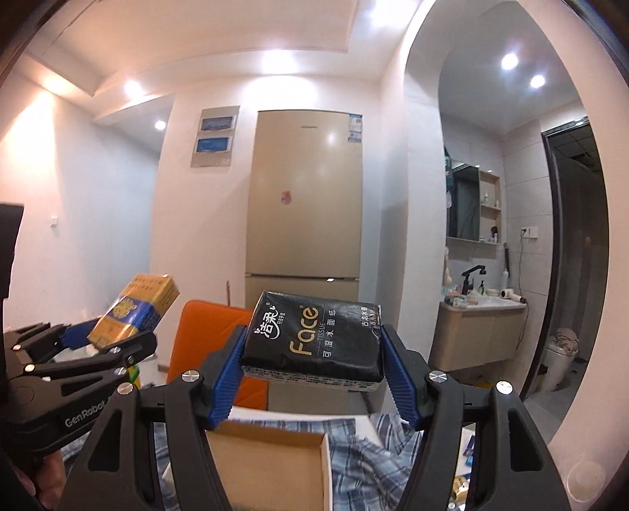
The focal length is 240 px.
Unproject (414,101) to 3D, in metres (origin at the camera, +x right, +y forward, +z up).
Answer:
(0.580, 1.078, 0.953)

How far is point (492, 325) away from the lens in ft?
3.874

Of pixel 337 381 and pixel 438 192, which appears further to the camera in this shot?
pixel 438 192

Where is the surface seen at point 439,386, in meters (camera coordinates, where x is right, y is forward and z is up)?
(0.042, 0.065, -0.040)

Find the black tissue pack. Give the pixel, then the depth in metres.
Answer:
(315, 338), 0.103 metres

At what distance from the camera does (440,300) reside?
4.193 feet

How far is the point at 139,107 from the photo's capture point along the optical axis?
1506 millimetres

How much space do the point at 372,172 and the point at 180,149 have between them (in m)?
1.433

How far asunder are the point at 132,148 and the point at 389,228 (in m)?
3.231

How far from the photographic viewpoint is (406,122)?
109.3cm

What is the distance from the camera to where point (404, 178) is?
3.850ft

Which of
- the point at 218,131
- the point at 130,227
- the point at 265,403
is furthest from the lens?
the point at 130,227

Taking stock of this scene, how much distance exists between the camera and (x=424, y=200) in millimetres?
1130

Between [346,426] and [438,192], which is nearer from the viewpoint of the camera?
[346,426]

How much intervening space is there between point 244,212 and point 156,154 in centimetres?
252.6

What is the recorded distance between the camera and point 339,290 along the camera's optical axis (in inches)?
42.26

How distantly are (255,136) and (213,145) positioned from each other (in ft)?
2.286

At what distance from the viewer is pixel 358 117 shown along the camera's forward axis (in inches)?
39.89
